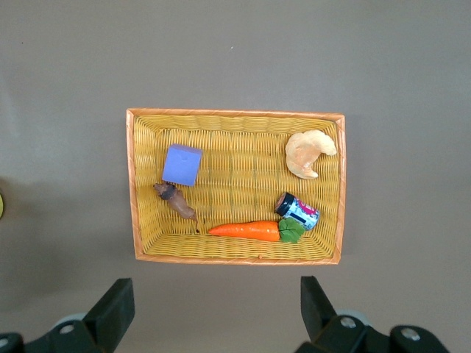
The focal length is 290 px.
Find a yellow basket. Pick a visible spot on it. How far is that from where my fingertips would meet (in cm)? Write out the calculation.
Where the fingertips would meet: at (218, 281), depth ≈ 16.4 cm
Yellow basket: at (244, 176), depth ≈ 57.9 cm
Ahead = object depth - fingertip depth = 57.9 - 16.4 = 41.5 cm
Right of the fingertips ≈ 2.6 cm
Down from the fingertips ≈ -6.3 cm
Total distance = sqrt(ahead^2 + right^2 + down^2) = sqrt(41.5^2 + 2.6^2 + (-6.3)^2) = 42.1 cm
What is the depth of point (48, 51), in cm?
55.6
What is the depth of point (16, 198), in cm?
58.8
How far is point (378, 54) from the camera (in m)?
0.559
